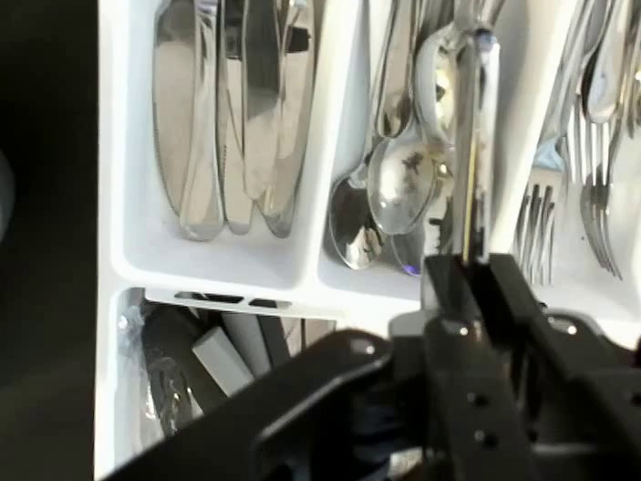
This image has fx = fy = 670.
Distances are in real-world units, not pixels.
**Question:** Measure the straight-line distance from point column 587, row 96 to point column 512, row 54.
**Answer:** 5.1 centimeters

**Question:** Taking 70 centimeters as the threshold, is point column 346, row 197 beyond it from the camera? (yes/no)
**Answer:** no

**Question:** What's the straight distance from point column 346, row 197 over to point column 45, row 467?
**Answer:** 25.7 centimeters

**Question:** So how far is point column 530, row 341 from point column 394, row 46?
**Answer:** 21.1 centimeters

**Question:** Tell me the distance between the camera and point column 530, row 341.
**Answer:** 12.8 centimeters

**Question:** In this picture, how far from the camera is point column 45, row 467?
**Answer:** 41.8 centimeters

